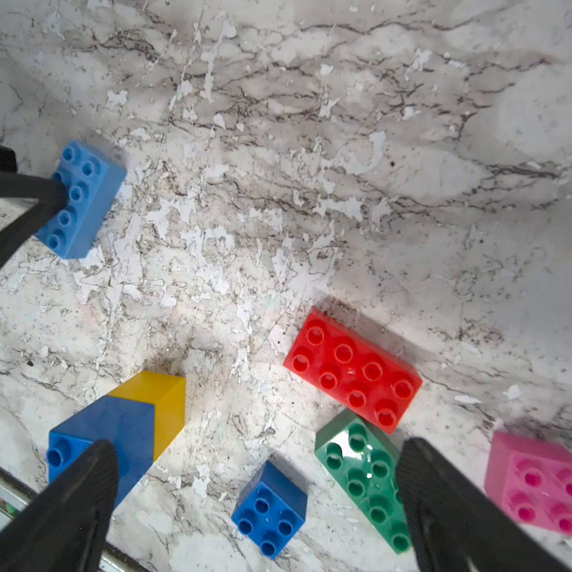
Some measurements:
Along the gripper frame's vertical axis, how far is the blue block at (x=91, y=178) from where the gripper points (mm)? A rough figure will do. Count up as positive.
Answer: 44
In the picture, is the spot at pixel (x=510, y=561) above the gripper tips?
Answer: no
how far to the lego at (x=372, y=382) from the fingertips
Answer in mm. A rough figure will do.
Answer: 101
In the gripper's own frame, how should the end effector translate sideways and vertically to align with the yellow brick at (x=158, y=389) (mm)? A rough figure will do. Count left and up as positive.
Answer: (55, -61)
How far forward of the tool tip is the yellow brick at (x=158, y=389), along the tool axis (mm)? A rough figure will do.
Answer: 86
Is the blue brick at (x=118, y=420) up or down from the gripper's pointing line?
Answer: down
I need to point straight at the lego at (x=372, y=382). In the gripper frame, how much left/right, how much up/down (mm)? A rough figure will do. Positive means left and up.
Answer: (-63, -38)
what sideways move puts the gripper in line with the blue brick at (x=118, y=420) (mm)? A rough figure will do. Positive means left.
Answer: 65
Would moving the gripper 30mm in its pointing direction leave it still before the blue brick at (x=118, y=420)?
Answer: yes
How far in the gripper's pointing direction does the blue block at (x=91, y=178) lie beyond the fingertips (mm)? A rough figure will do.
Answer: 135
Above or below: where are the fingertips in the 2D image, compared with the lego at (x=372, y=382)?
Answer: below
